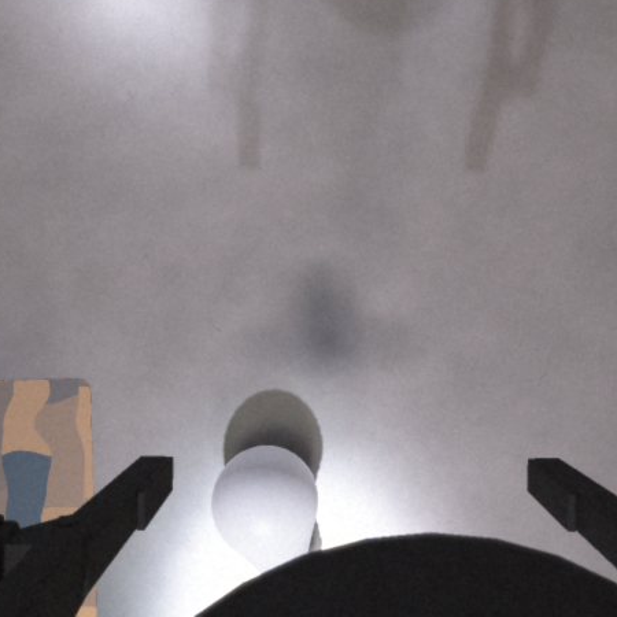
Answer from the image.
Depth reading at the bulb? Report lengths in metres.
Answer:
0.257 m.
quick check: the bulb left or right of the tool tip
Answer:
Left.
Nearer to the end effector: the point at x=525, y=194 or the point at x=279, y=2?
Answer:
The point at x=525, y=194.
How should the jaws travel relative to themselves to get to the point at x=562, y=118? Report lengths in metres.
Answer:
0.130 m to the right / 0.148 m up / 0.156 m forward.
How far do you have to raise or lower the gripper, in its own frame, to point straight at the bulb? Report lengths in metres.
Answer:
0.050 m down.
